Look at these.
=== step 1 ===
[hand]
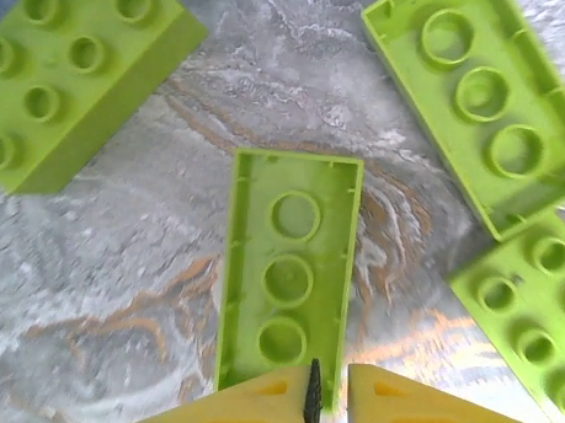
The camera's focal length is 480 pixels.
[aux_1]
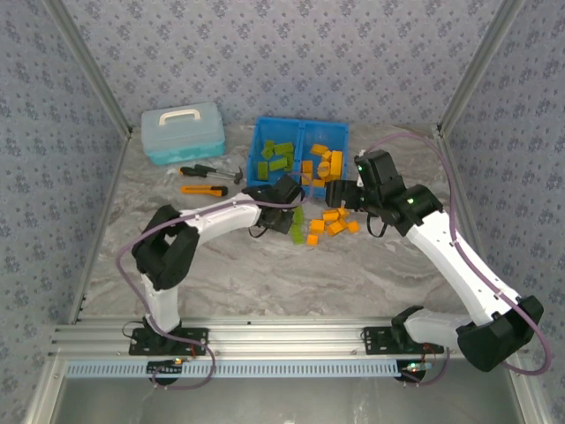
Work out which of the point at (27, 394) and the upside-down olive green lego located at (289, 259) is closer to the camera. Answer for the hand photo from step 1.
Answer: the upside-down olive green lego located at (289, 259)
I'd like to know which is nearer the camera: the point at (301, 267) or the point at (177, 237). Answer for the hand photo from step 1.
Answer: the point at (301, 267)
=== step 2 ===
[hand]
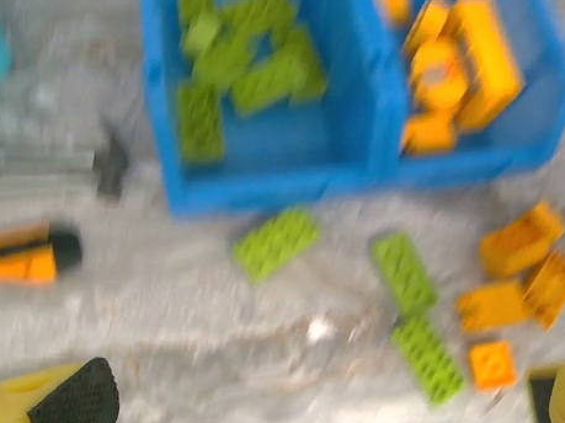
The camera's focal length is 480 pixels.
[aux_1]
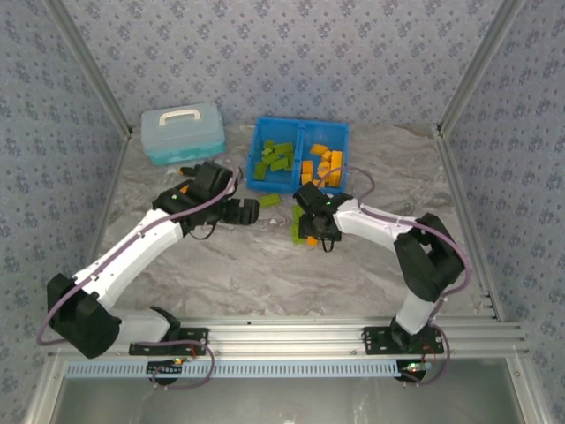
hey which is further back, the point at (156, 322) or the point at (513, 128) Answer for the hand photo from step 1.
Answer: the point at (156, 322)
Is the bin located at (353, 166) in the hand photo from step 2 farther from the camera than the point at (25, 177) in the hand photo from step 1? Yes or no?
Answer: yes
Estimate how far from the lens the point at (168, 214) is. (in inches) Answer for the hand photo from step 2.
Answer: 15.2 inches
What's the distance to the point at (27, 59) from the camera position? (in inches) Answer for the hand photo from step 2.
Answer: 16.4 inches
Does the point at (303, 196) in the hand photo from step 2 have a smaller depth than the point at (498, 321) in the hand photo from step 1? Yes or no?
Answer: no
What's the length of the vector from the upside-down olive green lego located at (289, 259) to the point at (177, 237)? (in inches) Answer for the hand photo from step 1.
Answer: 1.5 inches
